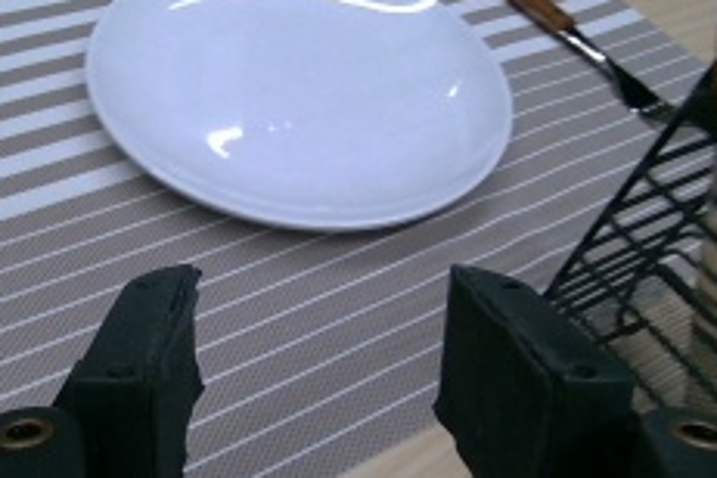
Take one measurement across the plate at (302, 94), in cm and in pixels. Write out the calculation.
Real span ≈ 19.6 cm
Opposite edges: (87, 49), (507, 133)
Apparent span = sqrt((507 - 87)^2 + (133 - 49)^2) = 428 px
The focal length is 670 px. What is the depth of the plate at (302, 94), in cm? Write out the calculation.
Distance = focal length * real span / apparent span = 670 * 19.6 / 428 = 30.7 cm
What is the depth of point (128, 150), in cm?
27.4
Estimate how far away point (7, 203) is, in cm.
27.4
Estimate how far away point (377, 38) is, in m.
0.356
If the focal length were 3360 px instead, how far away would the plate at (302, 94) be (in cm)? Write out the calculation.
Distance = focal length * real span / apparent span = 3360 * 19.6 / 428 = 153.9 cm
